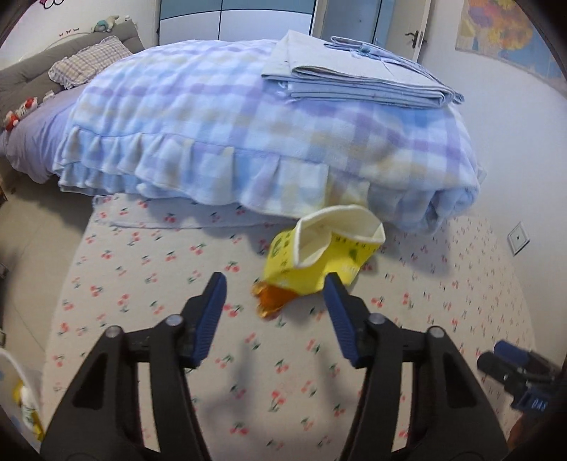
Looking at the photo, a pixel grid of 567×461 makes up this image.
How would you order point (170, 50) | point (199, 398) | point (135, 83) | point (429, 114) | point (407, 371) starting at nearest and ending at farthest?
point (199, 398) < point (407, 371) < point (429, 114) < point (135, 83) < point (170, 50)

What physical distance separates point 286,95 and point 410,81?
0.139m

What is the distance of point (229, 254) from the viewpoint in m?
0.223

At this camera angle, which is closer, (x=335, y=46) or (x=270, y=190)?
(x=270, y=190)

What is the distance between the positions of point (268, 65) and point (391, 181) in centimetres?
18.0

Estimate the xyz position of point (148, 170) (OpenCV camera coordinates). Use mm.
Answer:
(-134, -57, 199)

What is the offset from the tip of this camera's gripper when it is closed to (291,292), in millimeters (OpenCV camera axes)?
(15, 27, 58)

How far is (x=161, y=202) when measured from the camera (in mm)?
242

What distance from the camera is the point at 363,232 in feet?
0.685

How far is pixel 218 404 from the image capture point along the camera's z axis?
0.409 feet

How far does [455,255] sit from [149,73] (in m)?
0.538

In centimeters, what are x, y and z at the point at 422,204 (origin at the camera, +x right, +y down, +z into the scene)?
(16.5, -2.1, 20.3)

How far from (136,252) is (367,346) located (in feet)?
0.762

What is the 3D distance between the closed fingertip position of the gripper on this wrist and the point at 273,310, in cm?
6.9

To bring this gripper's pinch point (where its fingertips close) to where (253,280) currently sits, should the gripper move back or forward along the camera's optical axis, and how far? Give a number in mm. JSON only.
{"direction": "forward", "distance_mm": 77}

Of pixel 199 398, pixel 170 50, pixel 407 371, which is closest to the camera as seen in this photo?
pixel 199 398

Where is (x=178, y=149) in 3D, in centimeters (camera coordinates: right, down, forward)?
(-9.9, -7.6, 19.9)

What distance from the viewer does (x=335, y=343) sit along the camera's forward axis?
0.569 ft

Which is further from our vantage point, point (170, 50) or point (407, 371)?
point (170, 50)

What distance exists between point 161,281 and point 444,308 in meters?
0.333

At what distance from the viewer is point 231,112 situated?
193 mm

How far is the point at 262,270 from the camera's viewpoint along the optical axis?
216 millimetres

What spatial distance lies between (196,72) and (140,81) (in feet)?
0.301

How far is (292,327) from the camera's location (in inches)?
7.11

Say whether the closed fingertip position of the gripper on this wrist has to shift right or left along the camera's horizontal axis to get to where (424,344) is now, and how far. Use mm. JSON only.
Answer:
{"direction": "right", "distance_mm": 58}

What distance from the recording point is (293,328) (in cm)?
18.0

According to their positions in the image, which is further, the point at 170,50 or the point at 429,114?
the point at 170,50
